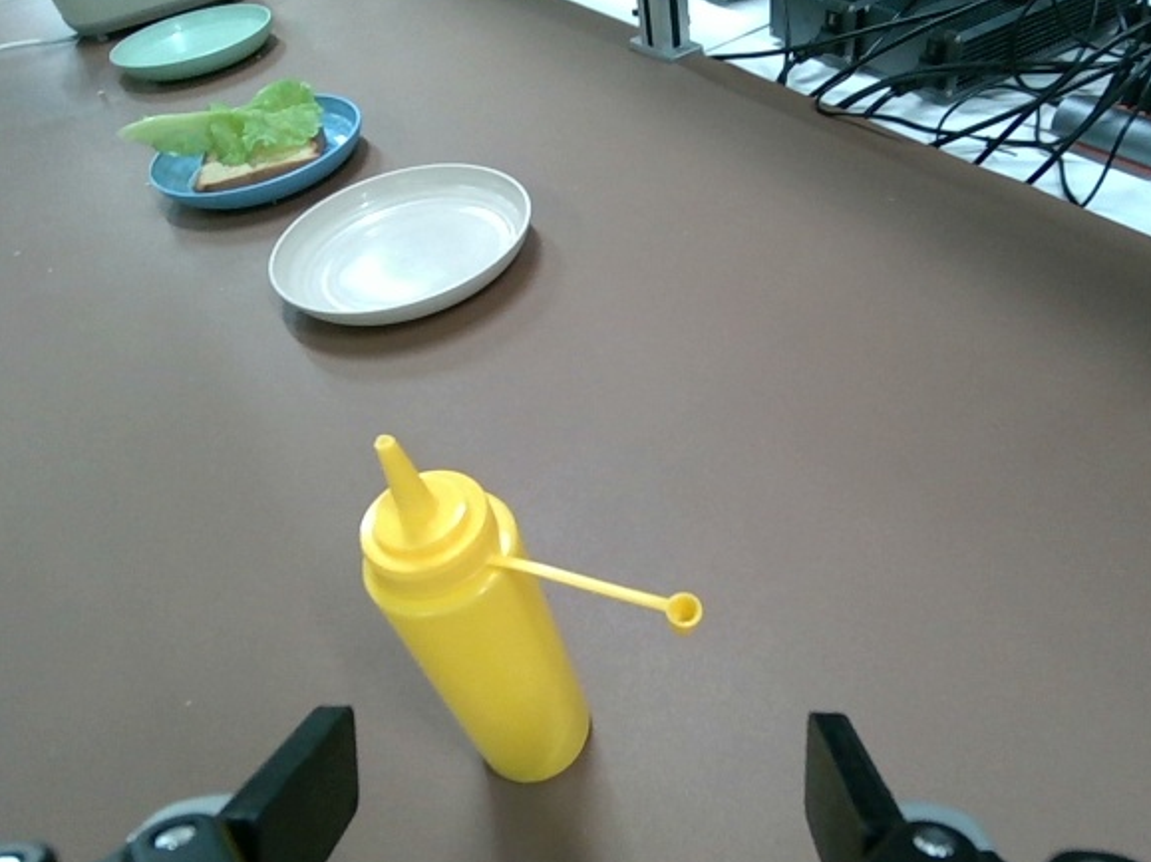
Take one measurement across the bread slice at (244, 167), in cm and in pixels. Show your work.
Actual span ≈ 11.7 cm
Opposite edges: (196, 180), (325, 148)
Span in the image = sqrt((325 - 196)^2 + (180 - 148)^2) = 133 px
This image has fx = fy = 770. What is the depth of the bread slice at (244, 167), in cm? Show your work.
Depth = focal length * actual span / span in the image = 770 * 11.7 / 133 = 67.7 cm
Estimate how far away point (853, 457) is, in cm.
40.9
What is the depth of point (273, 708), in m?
0.35
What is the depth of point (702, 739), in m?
0.32
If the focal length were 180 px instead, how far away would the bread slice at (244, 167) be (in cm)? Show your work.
Depth = focal length * actual span / span in the image = 180 * 11.7 / 133 = 15.8 cm
